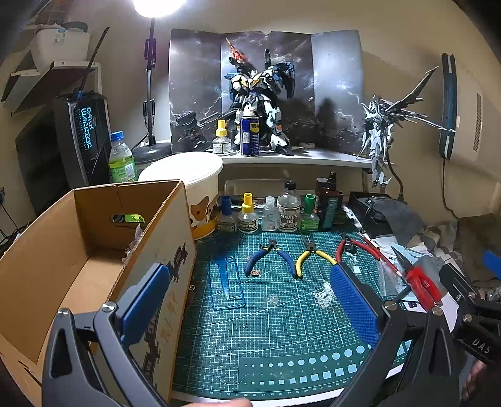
**Is the bottle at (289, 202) wider than a width of 4 inches?
[A] No [B] Yes**
A

**Which side of the bottle is the cardboard box at (96, 276) on in the image, left or right?
[A] left [B] right**
A

**Direction in the image for moving the bottle to the cardboard box at (96, 276)? Select up or down.
[A] up [B] down**
B

